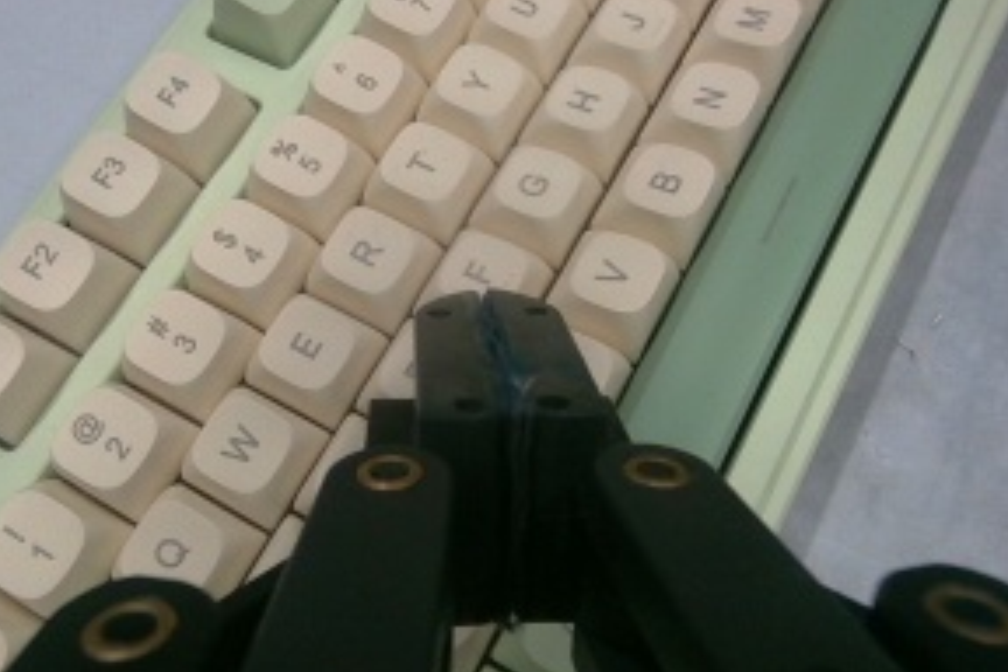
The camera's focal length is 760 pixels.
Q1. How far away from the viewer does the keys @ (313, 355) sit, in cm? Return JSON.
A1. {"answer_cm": 12.1}

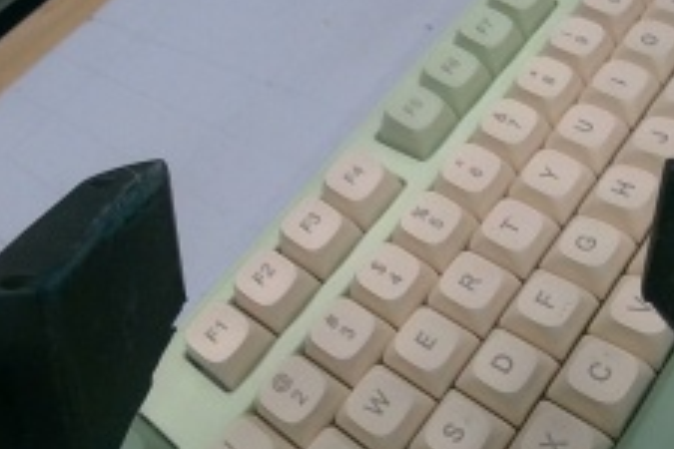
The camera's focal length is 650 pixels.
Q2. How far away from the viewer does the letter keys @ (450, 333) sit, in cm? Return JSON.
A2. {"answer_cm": 15.6}

